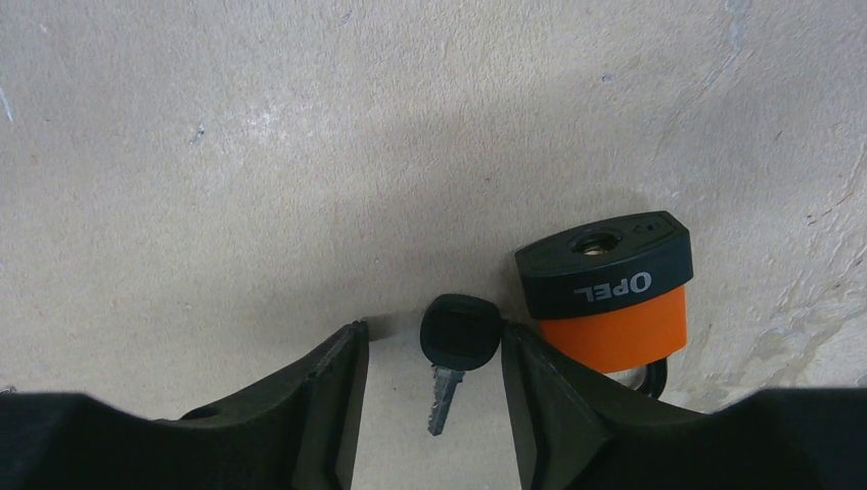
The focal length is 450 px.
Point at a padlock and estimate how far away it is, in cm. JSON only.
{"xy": [606, 273], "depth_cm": 11.5}
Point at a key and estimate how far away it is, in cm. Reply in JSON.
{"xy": [461, 322], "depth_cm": 14.5}
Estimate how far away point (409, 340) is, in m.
0.155
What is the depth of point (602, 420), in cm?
6.7
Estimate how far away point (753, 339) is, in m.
0.151
